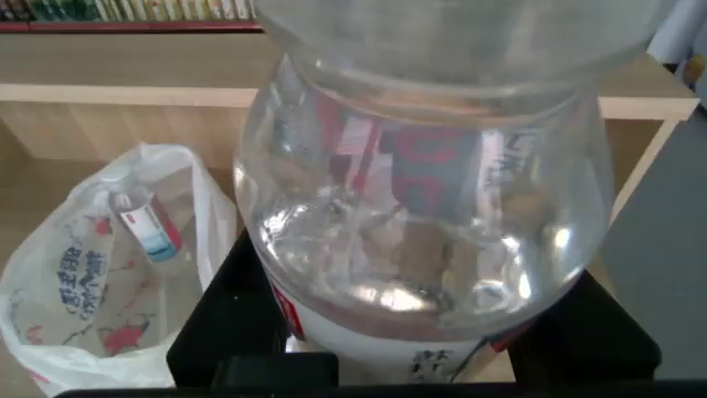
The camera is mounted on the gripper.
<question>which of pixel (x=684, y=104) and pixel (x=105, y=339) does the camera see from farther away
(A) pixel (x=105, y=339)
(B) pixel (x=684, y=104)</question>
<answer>A</answer>
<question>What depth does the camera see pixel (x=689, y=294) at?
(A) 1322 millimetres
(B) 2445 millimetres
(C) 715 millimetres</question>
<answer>A</answer>
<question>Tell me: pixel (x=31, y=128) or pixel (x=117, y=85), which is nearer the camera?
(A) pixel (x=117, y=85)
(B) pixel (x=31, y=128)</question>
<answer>A</answer>
